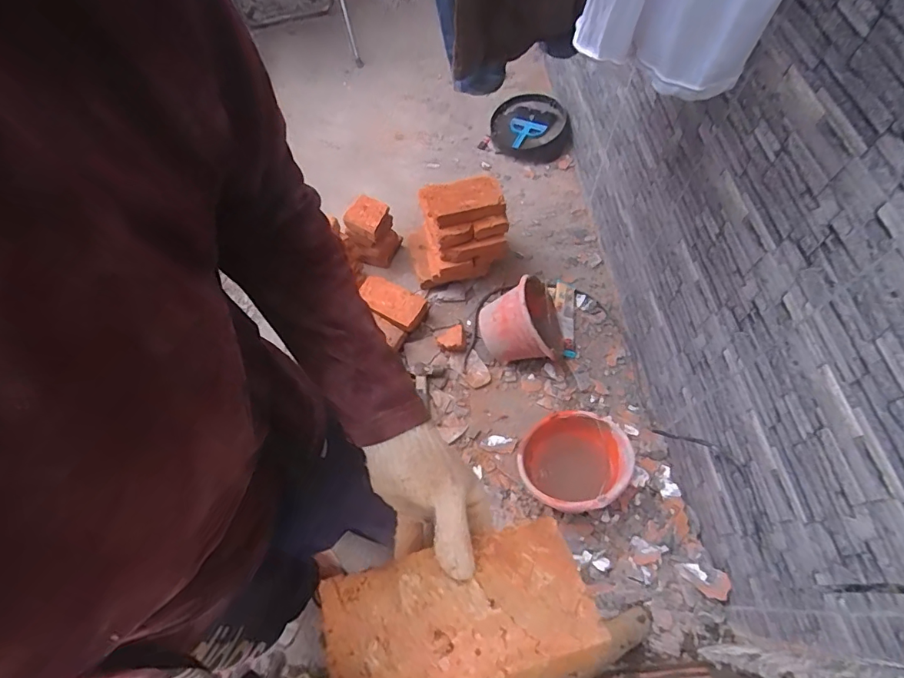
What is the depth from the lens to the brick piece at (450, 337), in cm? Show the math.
Edges: (436, 337), (465, 337)
Real size across the view ≈ 8.6 cm
Size in pixels = 465 - 436 = 29 px
Focal length ≈ 490 px
Depth = focal length · real size / size in pixels = 490 · 8.6 / 29 = 145.3 cm
